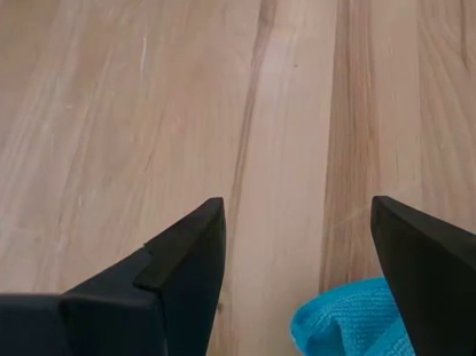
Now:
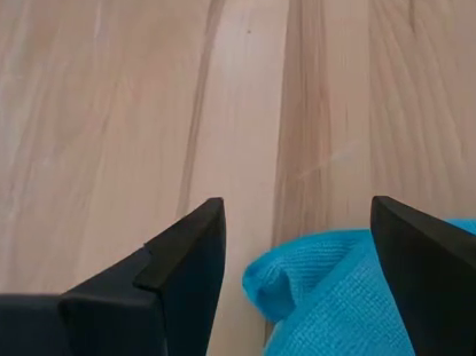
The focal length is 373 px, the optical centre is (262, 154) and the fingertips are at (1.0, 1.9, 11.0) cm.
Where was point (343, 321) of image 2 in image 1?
out of view
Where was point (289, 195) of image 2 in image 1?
[338, 236]
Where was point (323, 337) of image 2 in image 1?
out of view
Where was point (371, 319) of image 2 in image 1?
out of view
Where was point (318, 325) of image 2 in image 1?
out of view
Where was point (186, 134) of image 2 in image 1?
[231, 169]
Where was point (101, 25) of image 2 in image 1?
[147, 55]
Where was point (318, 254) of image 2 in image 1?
[370, 303]
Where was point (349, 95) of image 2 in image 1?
[399, 132]
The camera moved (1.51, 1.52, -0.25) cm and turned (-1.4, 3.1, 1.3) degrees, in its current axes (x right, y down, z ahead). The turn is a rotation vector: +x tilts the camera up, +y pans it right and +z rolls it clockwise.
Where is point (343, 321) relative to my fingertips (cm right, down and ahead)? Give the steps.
In image 1: out of view, so can't triangulate
Depth by eye ~ 16.2 cm
Right of the camera = (x - centre x) * depth / focal length = (343 - 262) * 16.2 / 373 = 3.5 cm
Down from the camera = (y - centre y) * depth / focal length = (321 - 154) * 16.2 / 373 = 7.3 cm
From the fingertips = (right, down, depth) - fingertips = (3.5, 7.3, 16.2) - (1.0, 1.9, 11.0) = (2.5, 5.4, 5.2) cm
Would closing now pinch that exact spot? no
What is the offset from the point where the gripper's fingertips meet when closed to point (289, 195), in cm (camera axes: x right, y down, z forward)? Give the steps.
In image 1: (338, 236)
Lens distortion: small
With the camera's turn undone = (338, 236) rotated by (1.4, -3.1, -1.3) degrees = (319, 224)
Disparity in x = 319 - 289 = 30 px
Pixels from centre = 319 - 262 = 57 px
Depth = (focal length * move right - pixels from centre * move ahead) / disparity = (373 * 1.51 - 57 * (-0.25)) / 30 = (563.23 - (-14.25)) / 30 = 577.48 / 30 = 19.2 cm
Right of the camera = (x - centre x) * depth / focal length = (289 - 262) * 19.2 / 373 = 1.4 cm
Down from the camera = (y - centre y) * depth / focal length = (195 - 154) * 19.2 / 373 = 2.1 cm
From the fingertips = (right, down, depth) - fingertips = (1.4, 2.1, 19.2) - (1.0, 1.9, 11.0) = (0.4, 0.2, 8.2) cm
Would closing now pinch that exact spot? no
